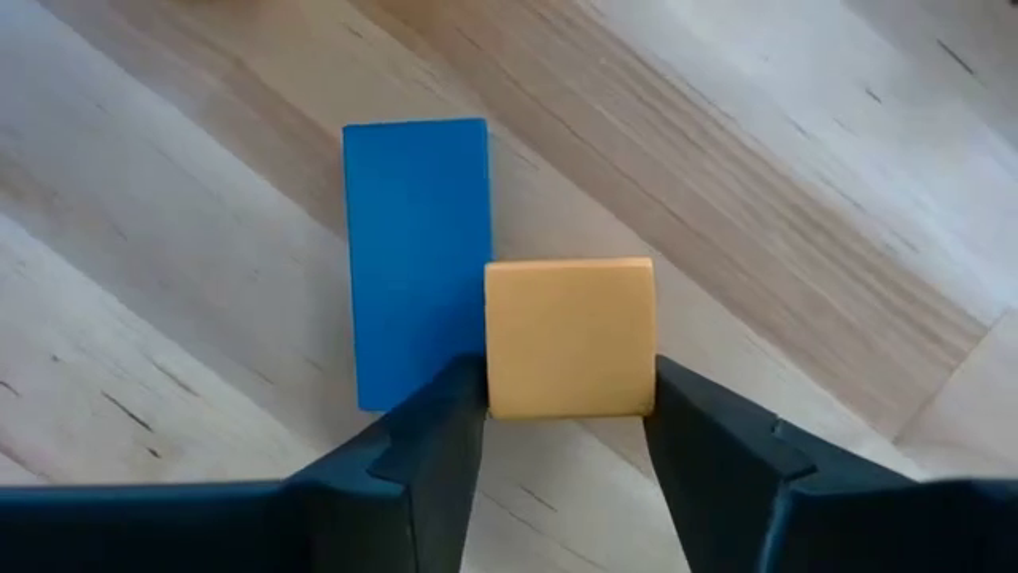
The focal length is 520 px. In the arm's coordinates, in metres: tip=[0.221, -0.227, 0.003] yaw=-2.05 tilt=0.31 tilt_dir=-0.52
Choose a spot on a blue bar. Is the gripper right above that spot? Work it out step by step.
Blue bar: at (417, 260)
Spot straight below the gripper: (568, 374)
Offset right in the image ≈ -0.031 m
Offset up in the image ≈ 0.023 m
Image right, in the arm's axes = (cos(yaw), sin(yaw)) = (cos(-2.05), sin(-2.05)) = (-0.461, -0.887)
Image up, in the arm's axes = (-sin(yaw), cos(yaw)) = (0.887, -0.461)
Move = offset right · image right + offset up · image up = -0.031 · (-0.461, -0.887) + 0.023 · (0.887, -0.461) = (0.035, 0.017) m
New position = tip + move = (0.221, -0.227) + (0.035, 0.017) = (0.256, -0.210) m
Distance to move = √(0.035² + 0.017²) = 0.039 m
Lined up (within 0.02 m)? 0.039 ≥ 0.02, so no
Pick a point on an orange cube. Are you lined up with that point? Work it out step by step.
Orange cube: at (568, 338)
Spot straight below the gripper: (568, 374)
Offset right in the image ≈ -0.002 m
Offset up in the image ≈ 0.010 m
Image right, in the arm's axes = (cos(yaw), sin(yaw)) = (cos(-2.05), sin(-2.05)) = (-0.461, -0.887)
Image up, in the arm's axes = (-sin(yaw), cos(yaw)) = (0.887, -0.461)
Move = offset right · image right + offset up · image up = -0.002 · (-0.461, -0.887) + 0.010 · (0.887, -0.461) = (0.010, -0.003) m
New position = tip + move = (0.221, -0.227) + (0.010, -0.003) = (0.231, -0.230) m
Distance to move = √(0.010² + (-0.003)²) = 0.010 m
Lined up (within 0.02 m)? 0.010 < 0.02, so yes
